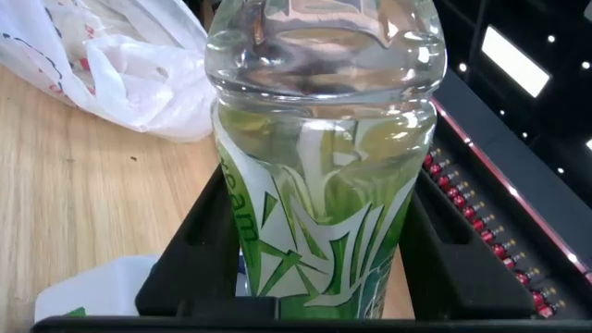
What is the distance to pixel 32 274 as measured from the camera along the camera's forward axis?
165 millimetres

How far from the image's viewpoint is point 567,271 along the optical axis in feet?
6.622

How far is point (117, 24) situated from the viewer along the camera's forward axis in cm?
41.5

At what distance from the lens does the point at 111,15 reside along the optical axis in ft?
1.375

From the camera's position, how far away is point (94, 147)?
0.255 meters

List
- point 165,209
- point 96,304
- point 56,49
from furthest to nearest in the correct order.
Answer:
point 165,209, point 56,49, point 96,304

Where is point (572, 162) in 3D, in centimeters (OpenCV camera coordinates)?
(241.3, -3.8, 261.4)

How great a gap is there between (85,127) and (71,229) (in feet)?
0.343

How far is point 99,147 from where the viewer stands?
26.0 cm

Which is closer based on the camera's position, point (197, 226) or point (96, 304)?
point (197, 226)

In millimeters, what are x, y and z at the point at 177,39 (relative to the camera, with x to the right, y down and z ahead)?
(-172, -186, 441)

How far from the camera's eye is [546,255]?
2.087 meters

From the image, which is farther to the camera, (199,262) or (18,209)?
(18,209)

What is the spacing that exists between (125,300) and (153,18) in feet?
1.392

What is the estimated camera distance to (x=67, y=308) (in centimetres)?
14.1

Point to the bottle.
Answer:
[318,176]

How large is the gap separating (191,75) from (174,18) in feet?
0.424

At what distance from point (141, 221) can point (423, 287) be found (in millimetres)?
233
